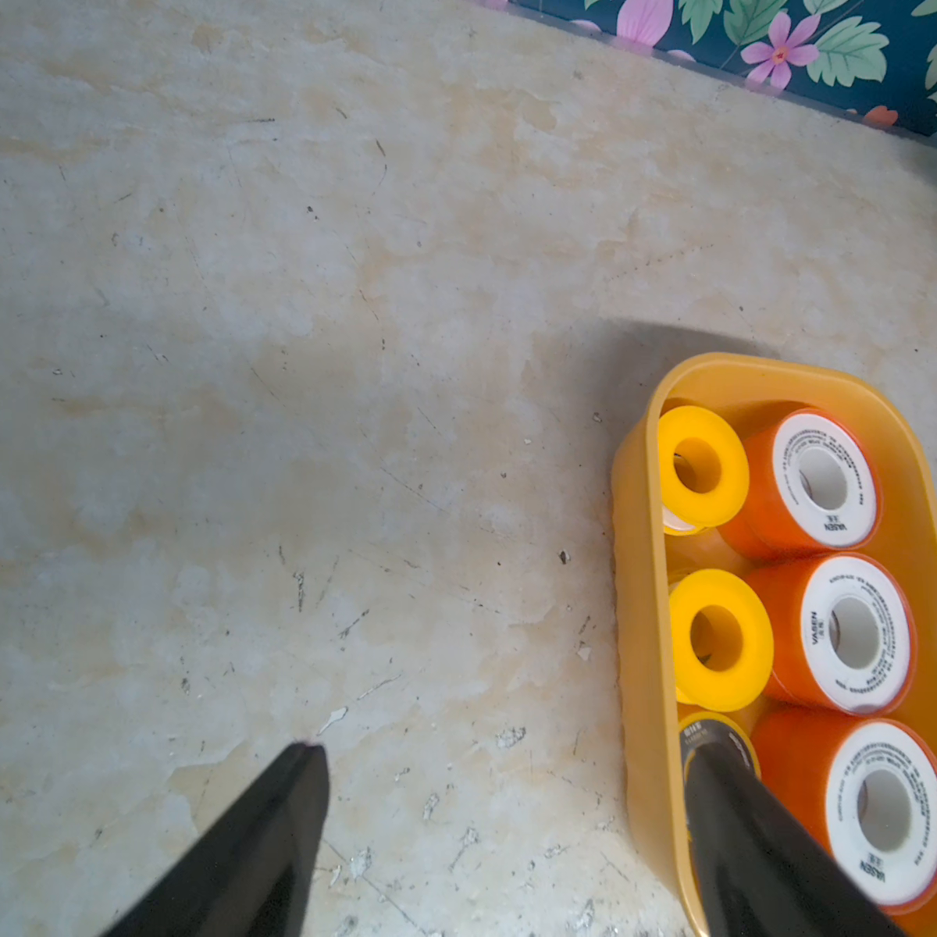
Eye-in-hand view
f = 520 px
What's the sideways correction so the jaws line up with the end white spool at (824,476)? Use a full sentence. -> Seen from the wrist camera, the end white spool at (824,476) is offset from the fingertips by 0.163 m to the right.
In the tool frame, what's the up-or-down component of the offset to the sealing tape at (849,772) from the tool axis? Use a full sentence. -> Relative to where the jaws point in the wrist view, the sealing tape at (849,772) is 0.121 m down.
Give the along-axis distance from the fingertip plane to the sealing tape at (849,772). Use a full sentence. -> Counting only the direction the gripper points, the sealing tape at (849,772) is ahead of the jaw tips by 0.082 m.
depth from camera for the end white spool at (824,476)
Use a full sentence. -> Along the camera's viewing axis, the end white spool at (824,476) is 0.280 m out.
